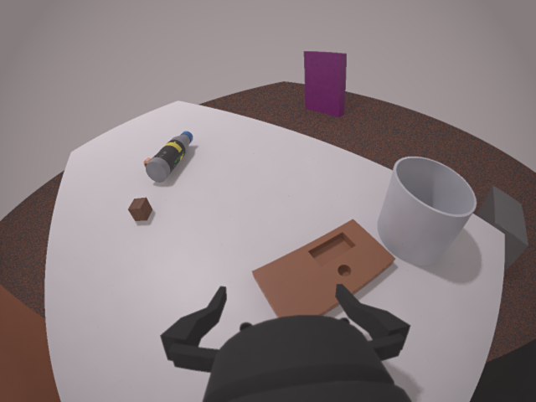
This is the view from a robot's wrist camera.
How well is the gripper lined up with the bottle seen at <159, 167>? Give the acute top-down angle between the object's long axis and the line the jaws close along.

84 degrees

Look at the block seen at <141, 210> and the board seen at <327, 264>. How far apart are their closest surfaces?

0.182 m

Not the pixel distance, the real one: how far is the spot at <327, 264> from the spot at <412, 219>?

0.091 m

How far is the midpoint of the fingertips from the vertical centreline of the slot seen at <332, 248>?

0.084 m

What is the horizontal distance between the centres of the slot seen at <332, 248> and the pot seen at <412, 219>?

0.114 m

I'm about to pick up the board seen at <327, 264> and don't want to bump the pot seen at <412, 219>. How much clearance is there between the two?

0.011 m

